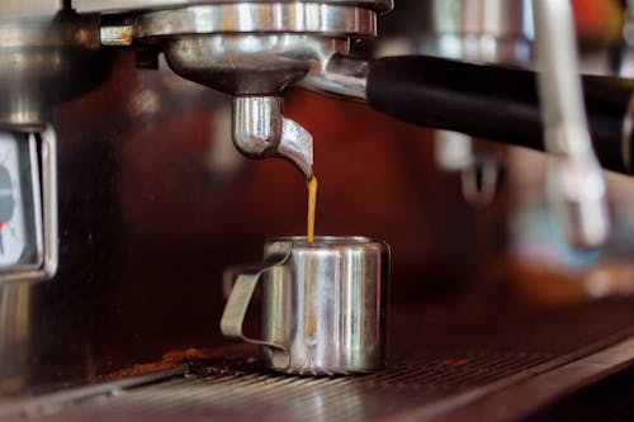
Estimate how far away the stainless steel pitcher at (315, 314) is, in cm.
66.8
